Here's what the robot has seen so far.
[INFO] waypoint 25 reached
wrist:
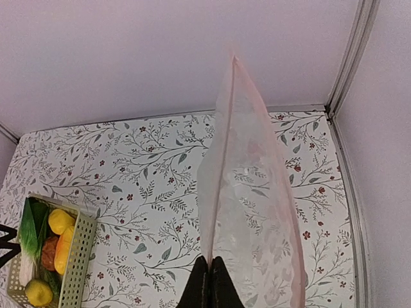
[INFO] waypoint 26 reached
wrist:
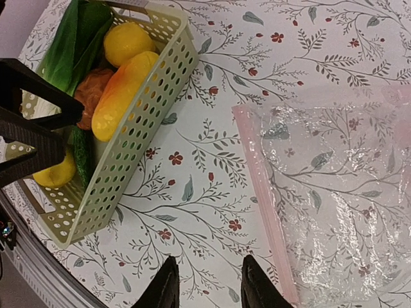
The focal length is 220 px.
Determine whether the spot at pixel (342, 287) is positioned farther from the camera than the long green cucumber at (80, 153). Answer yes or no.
No
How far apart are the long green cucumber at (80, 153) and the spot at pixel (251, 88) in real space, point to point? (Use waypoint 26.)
Approximately 237 millimetres
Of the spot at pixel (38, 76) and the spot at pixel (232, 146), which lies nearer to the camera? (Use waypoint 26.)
The spot at pixel (38, 76)
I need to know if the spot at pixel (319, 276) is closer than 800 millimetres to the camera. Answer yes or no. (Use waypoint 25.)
Yes
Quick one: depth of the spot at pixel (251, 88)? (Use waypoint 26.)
Approximately 247 millimetres
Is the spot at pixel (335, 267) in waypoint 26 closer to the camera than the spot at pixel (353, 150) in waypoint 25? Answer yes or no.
Yes
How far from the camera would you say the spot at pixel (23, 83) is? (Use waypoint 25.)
Approximately 470 millimetres
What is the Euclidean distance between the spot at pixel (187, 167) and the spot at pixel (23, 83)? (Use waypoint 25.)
Approximately 562 millimetres
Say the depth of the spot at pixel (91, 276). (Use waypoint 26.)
Approximately 283 millimetres
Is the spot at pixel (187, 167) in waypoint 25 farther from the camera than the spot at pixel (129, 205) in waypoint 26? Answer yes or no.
Yes
